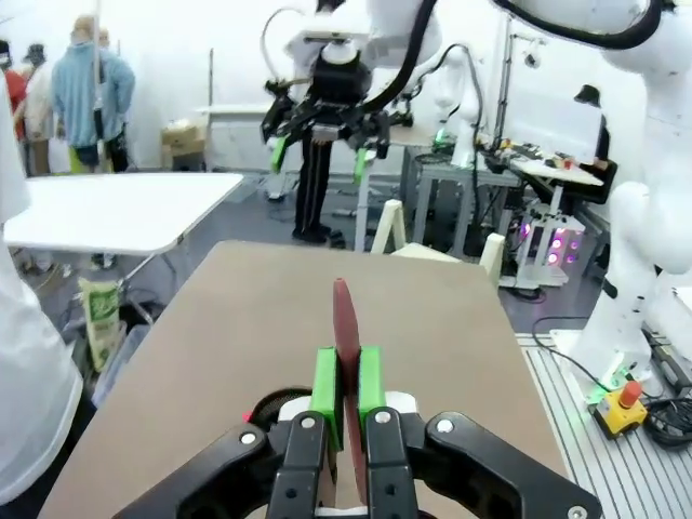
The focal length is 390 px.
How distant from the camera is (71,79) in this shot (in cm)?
185.7

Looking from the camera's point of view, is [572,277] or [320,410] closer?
[320,410]

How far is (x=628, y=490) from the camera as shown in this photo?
0.47 m

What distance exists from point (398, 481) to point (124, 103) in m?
2.85

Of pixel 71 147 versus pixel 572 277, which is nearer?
pixel 71 147

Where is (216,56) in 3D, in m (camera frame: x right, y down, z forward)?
(-1.378, -2.199, 3.493)

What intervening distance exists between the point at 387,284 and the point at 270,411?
428 mm

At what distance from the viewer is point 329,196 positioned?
3.83m

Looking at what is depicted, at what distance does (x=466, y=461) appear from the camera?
0.09m

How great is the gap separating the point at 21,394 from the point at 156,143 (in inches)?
169.41

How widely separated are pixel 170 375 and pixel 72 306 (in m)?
2.00

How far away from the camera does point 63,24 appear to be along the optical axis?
122.74 inches

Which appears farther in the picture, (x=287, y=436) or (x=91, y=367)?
(x=91, y=367)

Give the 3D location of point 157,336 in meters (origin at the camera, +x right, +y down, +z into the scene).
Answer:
(-0.304, 0.107, 0.562)

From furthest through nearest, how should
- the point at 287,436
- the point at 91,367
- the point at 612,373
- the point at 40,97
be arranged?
the point at 40,97 → the point at 91,367 → the point at 612,373 → the point at 287,436

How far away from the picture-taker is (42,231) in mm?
848

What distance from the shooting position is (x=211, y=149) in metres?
3.84

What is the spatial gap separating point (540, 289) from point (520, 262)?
0.28m

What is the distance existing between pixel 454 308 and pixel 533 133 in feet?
6.99

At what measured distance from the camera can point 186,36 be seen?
336.7 cm

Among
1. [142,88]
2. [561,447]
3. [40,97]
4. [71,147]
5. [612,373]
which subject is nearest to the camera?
[561,447]

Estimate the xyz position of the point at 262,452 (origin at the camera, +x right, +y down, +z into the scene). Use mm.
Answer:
(-24, 50, 97)

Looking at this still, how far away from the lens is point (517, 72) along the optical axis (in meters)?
2.28
